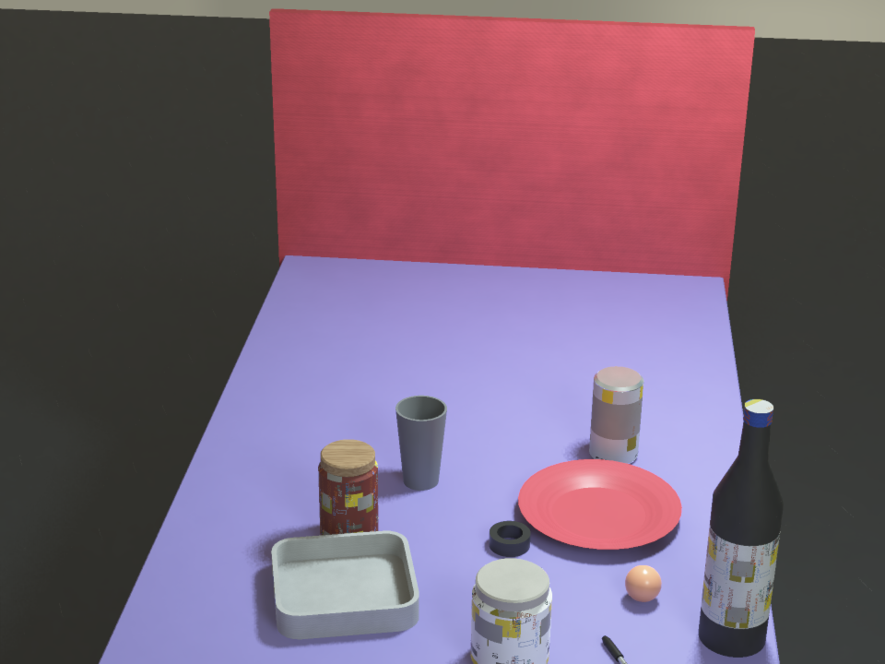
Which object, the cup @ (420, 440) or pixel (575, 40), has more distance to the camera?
pixel (575, 40)

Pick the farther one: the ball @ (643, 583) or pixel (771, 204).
pixel (771, 204)

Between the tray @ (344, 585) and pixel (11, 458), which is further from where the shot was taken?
pixel (11, 458)

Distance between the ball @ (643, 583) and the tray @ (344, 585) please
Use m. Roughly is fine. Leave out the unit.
0.4

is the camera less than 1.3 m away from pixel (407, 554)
No.

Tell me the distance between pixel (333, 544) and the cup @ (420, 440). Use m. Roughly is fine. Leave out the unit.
0.2

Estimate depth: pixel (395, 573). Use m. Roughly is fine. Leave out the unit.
1.9

